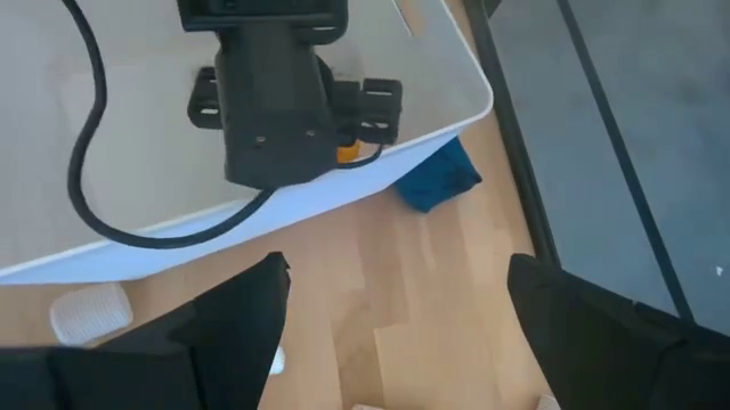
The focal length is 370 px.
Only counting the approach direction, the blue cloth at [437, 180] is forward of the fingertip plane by 33.5 cm.
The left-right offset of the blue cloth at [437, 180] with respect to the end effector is 7.9 cm to the right.
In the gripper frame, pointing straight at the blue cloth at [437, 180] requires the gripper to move down.
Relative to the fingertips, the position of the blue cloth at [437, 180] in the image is higher.
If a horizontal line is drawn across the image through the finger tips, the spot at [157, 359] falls below it.
